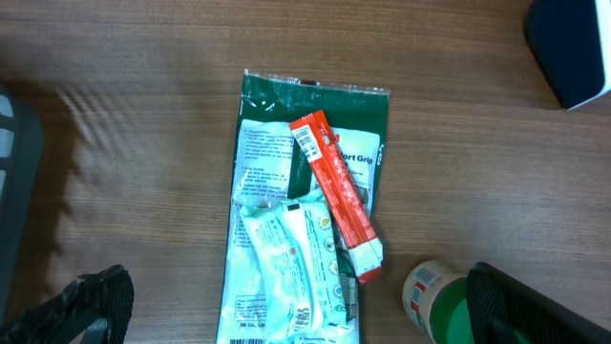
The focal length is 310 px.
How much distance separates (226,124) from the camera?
0.295 metres

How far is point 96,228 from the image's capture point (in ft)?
0.932

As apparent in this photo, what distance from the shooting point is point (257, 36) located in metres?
0.300

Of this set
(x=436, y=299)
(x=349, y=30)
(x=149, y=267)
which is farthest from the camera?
(x=349, y=30)

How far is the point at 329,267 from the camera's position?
0.258 metres

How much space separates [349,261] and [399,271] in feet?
0.209

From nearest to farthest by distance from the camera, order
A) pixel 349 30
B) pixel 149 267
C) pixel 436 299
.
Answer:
pixel 436 299 < pixel 149 267 < pixel 349 30

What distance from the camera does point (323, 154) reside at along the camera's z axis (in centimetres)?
27.2

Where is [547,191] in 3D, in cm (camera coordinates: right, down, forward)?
(24.8, 1.9, 31.6)

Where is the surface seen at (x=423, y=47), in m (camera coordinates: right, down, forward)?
(0.118, -0.127, 0.312)

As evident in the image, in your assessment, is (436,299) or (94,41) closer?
(436,299)

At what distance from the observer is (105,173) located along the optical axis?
28.7 centimetres

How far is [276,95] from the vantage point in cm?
28.9

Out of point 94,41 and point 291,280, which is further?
point 94,41

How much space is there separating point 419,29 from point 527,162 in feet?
0.578

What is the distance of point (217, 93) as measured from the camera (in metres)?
0.295

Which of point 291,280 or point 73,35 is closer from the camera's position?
point 291,280

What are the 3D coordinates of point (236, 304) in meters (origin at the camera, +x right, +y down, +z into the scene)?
(-0.062, 0.115, 0.269)

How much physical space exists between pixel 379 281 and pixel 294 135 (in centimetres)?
16.3

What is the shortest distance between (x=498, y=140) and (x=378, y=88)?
0.135m

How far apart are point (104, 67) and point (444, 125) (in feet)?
1.096

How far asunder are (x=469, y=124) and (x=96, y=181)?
1.198ft

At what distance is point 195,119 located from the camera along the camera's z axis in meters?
0.293
